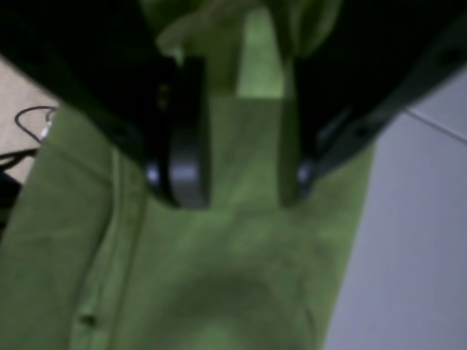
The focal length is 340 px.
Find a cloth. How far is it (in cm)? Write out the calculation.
Location: (154, 303)
Endpoints: (39, 152), (344, 268)
Size in pixels = √((344 − 39)² + (268 − 152)²) = 326 px
Real size ≈ 14.0 cm
Depth = focal length × real size / size in pixels = 340 × 14.0 / 326 = 14.6 cm
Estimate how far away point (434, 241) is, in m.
0.154
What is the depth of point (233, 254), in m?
0.153
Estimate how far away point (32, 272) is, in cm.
15.6
